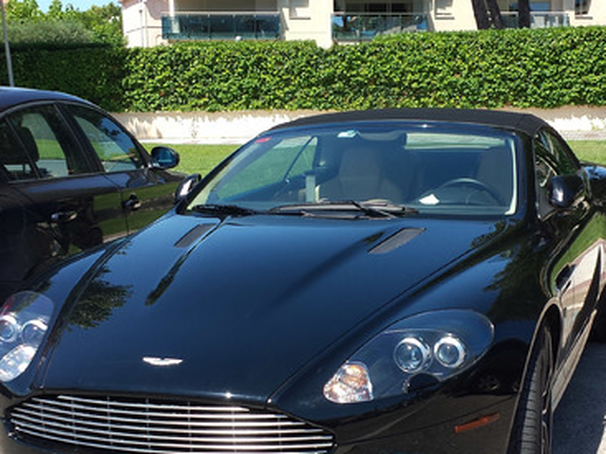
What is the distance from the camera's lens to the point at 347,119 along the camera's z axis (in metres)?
5.13

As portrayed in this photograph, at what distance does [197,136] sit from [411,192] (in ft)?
82.7

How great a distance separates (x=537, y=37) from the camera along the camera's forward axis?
2679 centimetres

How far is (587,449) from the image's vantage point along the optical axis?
4344 mm

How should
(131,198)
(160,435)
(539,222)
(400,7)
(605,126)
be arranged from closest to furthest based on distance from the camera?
1. (160,435)
2. (539,222)
3. (131,198)
4. (605,126)
5. (400,7)

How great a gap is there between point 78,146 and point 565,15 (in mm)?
52694

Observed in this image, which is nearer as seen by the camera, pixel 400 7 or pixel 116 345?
pixel 116 345

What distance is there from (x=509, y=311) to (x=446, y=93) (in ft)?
80.2

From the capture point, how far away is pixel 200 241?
410 centimetres

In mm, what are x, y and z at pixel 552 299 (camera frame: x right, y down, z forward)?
(940, 274, 3799)

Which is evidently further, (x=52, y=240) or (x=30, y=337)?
(x=52, y=240)

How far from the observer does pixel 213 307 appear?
3403mm

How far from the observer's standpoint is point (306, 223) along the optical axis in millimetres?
4232

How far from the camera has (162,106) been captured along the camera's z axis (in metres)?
29.5

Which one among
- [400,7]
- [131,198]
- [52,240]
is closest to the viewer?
[52,240]

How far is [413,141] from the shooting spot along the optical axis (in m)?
4.77

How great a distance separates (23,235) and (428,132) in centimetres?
198

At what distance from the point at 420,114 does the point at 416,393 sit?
242 cm

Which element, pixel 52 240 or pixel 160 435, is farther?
pixel 52 240

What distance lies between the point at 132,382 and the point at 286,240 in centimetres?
112

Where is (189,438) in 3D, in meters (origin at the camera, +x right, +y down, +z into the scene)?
(-0.34, 0.62, 2.97)

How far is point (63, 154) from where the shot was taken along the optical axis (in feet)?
18.4

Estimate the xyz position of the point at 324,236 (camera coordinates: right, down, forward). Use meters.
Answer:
(0.08, 0.04, 4.00)
